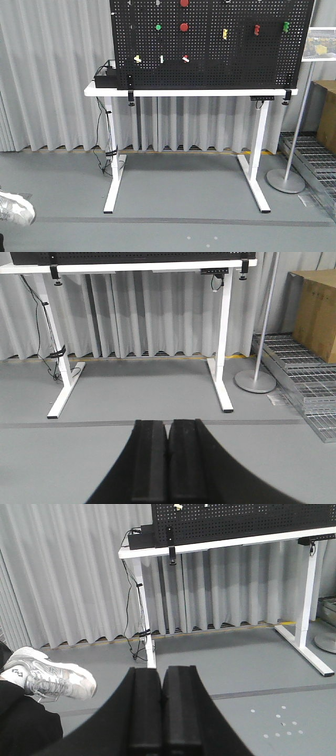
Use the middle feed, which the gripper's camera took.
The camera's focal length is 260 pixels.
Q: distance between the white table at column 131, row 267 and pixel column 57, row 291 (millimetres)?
1039 mm
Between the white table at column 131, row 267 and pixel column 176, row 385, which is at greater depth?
Pixel column 176, row 385
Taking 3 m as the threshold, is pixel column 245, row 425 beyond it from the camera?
No
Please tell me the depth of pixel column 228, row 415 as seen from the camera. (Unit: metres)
1.551 m
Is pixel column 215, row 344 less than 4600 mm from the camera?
Yes
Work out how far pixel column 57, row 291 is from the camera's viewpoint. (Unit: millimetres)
1979 mm
